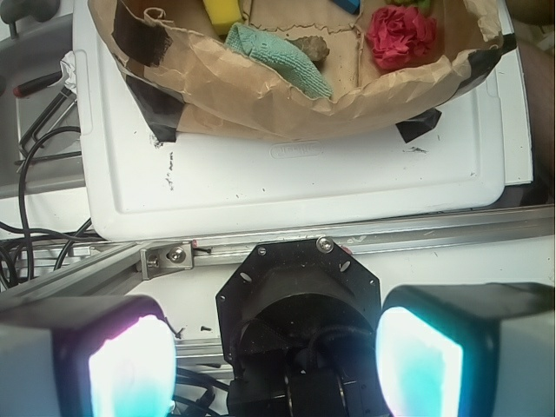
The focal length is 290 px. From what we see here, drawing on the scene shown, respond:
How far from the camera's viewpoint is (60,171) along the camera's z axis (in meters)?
0.277

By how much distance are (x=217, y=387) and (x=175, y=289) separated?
10.1 centimetres

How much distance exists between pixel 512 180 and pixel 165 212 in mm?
325

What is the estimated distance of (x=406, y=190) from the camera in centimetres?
25.4

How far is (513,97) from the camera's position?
250 millimetres

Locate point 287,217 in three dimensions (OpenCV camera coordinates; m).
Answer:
(0.021, 0.005, 0.260)

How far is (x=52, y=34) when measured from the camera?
0.910ft

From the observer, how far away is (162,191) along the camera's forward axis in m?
0.266

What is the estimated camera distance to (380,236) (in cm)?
26.0

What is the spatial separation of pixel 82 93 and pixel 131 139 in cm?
6.7

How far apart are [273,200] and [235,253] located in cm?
5.9

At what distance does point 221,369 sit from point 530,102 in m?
0.392

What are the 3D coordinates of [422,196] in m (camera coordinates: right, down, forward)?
(0.142, -0.014, 0.253)

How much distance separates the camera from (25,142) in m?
0.278

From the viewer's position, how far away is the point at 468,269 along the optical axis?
0.839 ft

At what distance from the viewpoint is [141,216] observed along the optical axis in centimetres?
26.4

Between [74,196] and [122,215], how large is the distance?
61mm

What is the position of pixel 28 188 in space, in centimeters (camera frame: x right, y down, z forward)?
(-24.4, -2.4, 27.9)
